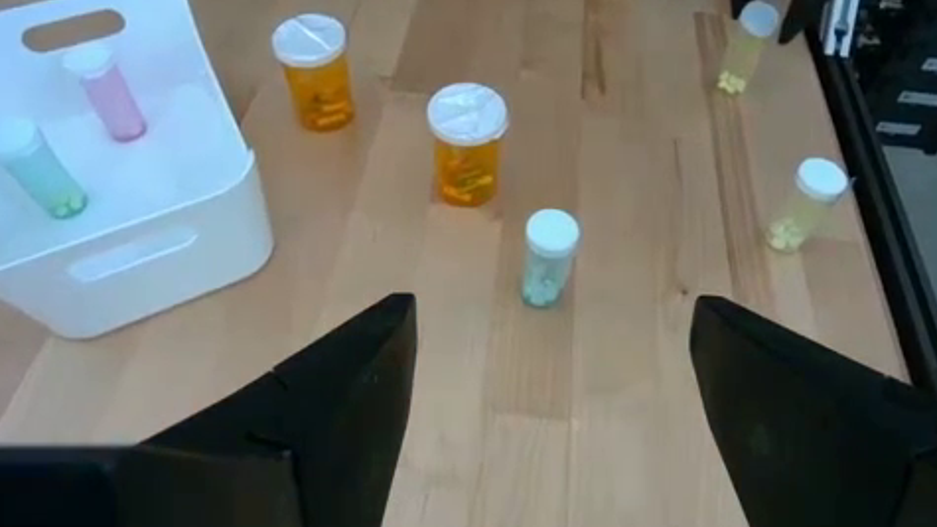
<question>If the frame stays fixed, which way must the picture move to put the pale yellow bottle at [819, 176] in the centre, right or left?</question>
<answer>left</answer>
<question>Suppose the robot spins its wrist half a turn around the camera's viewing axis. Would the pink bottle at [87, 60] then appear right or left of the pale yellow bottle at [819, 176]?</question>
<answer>right</answer>
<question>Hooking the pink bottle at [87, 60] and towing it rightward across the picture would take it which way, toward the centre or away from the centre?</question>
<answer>toward the centre</answer>
